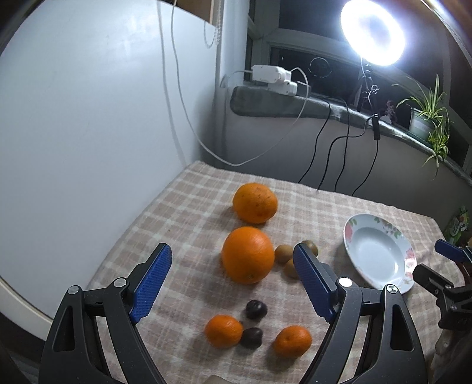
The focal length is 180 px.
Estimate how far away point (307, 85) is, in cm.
41.0
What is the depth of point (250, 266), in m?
0.18
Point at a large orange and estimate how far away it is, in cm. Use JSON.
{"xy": [248, 256], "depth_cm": 18.8}
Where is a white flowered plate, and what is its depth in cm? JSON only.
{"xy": [380, 253], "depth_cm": 23.6}
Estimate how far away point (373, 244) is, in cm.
25.5
